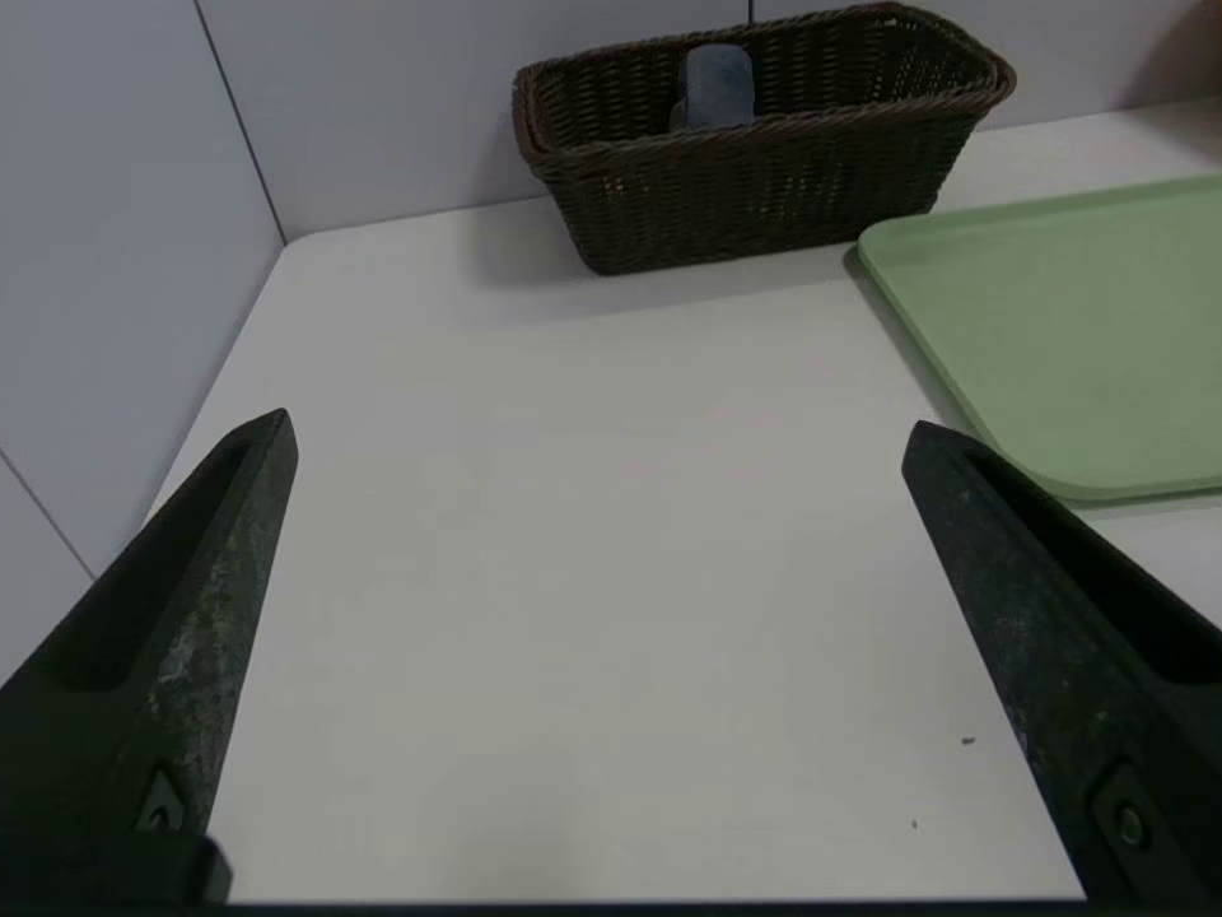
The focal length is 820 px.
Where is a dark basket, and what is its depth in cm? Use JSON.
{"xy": [778, 199], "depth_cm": 51.1}
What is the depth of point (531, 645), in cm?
33.4
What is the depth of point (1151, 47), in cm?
61.3
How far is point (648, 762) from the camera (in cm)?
28.6
